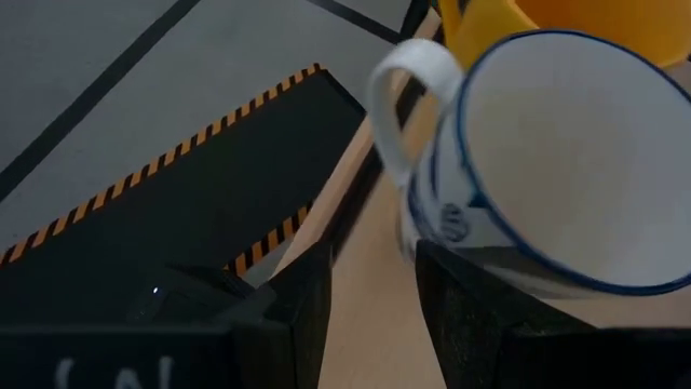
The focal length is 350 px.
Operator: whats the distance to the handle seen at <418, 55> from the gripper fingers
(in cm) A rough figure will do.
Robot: 7 centimetres
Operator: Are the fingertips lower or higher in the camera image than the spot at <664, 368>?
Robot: higher
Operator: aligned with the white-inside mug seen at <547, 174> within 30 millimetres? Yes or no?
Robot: no
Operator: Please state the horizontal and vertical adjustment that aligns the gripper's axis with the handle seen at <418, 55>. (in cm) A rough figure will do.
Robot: 1 centimetre to the right, then 6 centimetres up
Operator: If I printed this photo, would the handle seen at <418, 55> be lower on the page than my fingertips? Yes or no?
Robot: no
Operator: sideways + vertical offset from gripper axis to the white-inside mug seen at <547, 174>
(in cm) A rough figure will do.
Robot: 5 centimetres to the right, then 3 centimetres up
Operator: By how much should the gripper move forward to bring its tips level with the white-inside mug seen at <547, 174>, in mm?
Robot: 5 millimetres
